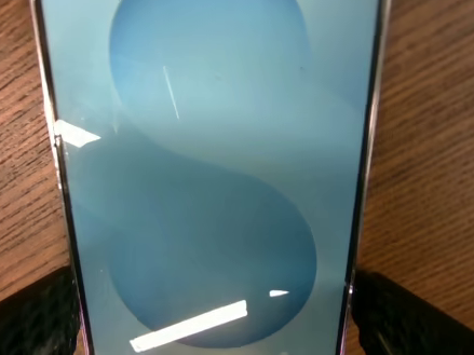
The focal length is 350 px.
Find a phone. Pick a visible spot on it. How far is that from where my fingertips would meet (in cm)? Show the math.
Where the fingertips would meet: pixel (220, 285), depth ≈ 9.5 cm
Phone: pixel (214, 161), depth ≈ 8.3 cm
Forward = object depth − fingertip depth = 8.3 − 9.5 = -1.2 cm
Right of the fingertips ≈ -0.1 cm
Down from the fingertips ≈ -3.4 cm
Distance = √(forward² + right² + down²) = √((-1.2)² + (-0.1)² + (-3.4)²) = 3.6 cm
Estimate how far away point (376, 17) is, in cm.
7.6
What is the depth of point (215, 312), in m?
0.096
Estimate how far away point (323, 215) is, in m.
0.089
